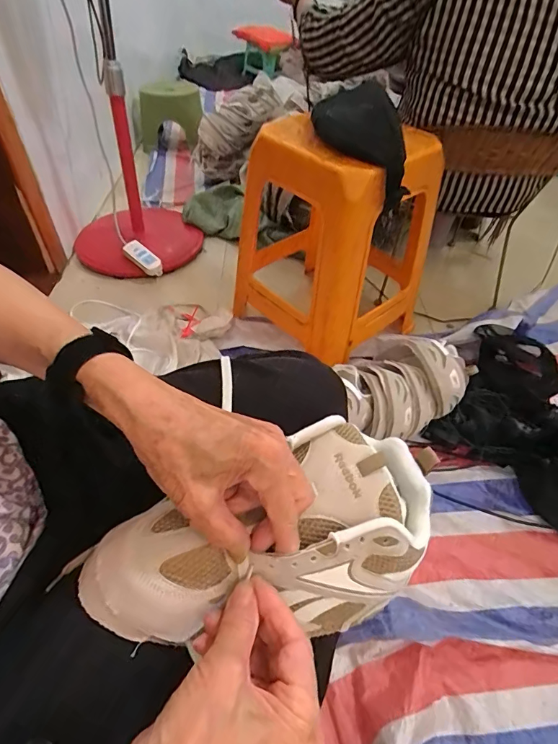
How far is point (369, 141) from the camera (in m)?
0.723
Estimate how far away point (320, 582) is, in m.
0.269
